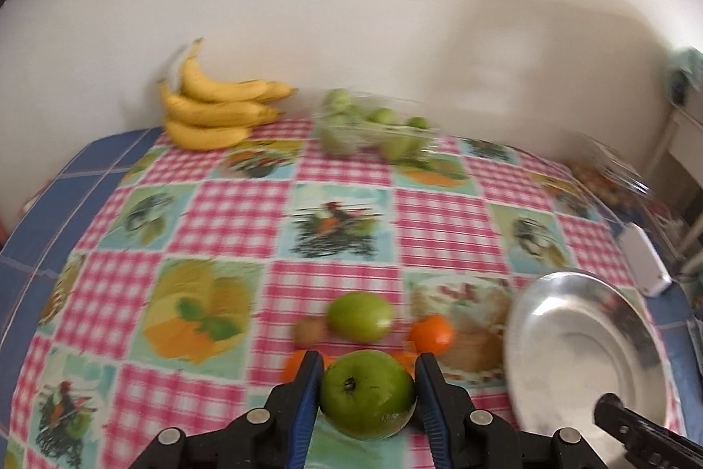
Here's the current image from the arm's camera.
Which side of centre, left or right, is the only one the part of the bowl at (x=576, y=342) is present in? Right.
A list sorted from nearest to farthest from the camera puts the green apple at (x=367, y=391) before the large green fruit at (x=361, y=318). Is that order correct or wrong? Correct.
